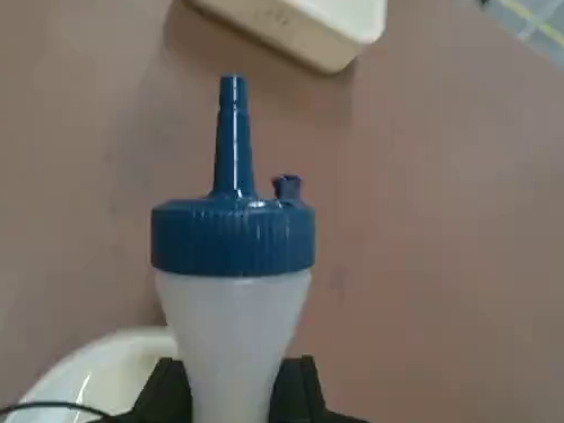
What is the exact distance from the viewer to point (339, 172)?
426 millimetres

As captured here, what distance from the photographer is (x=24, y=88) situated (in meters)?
0.311

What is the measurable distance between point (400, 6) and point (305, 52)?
24.3 centimetres

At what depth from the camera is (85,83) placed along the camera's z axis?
0.336 metres

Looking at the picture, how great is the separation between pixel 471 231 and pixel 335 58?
23.6 centimetres

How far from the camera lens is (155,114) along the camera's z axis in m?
0.354

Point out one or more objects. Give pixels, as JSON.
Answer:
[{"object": "transparent sauce bottle", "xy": [232, 304]}]

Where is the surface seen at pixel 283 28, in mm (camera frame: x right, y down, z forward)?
(0, -171, 423)

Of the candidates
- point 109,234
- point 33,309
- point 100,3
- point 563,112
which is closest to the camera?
point 33,309

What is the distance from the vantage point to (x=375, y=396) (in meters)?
0.342

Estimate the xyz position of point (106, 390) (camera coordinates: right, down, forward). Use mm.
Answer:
(-102, 104, 243)

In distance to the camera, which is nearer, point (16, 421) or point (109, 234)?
point (16, 421)

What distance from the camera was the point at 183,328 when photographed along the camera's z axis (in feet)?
0.376

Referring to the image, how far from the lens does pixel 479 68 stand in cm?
64.1

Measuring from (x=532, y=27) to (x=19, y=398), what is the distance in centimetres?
274.6

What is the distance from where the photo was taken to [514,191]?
0.556 meters

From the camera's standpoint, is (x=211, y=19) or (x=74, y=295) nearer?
(x=74, y=295)

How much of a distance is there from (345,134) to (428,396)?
258 mm
